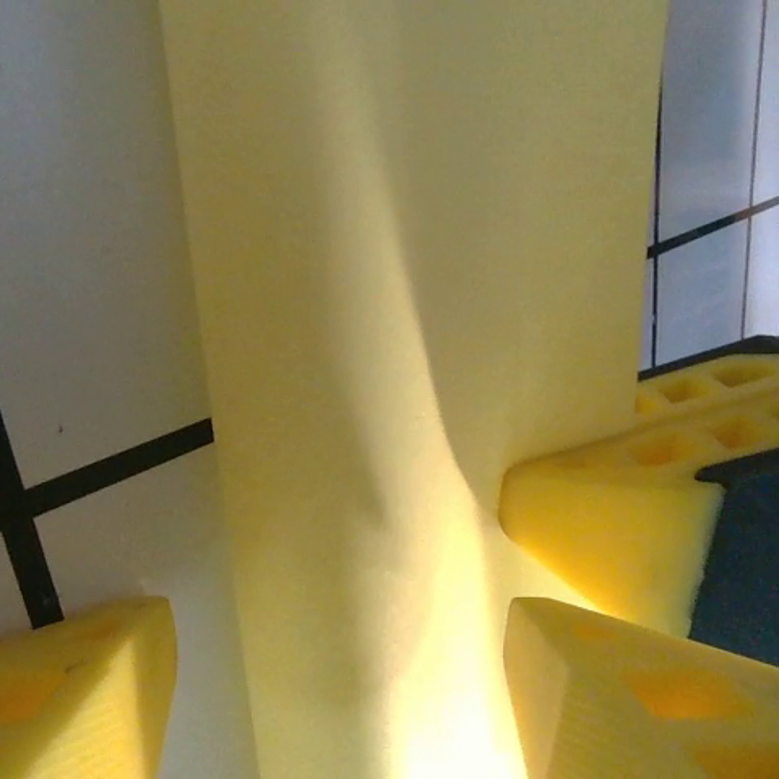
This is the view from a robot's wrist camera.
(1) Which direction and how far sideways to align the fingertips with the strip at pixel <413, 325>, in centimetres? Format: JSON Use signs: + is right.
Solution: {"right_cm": 1.2}
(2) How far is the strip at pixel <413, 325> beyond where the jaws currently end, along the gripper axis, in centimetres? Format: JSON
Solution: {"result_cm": 3.0}
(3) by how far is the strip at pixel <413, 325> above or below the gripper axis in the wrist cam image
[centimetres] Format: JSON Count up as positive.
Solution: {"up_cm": 3.6}
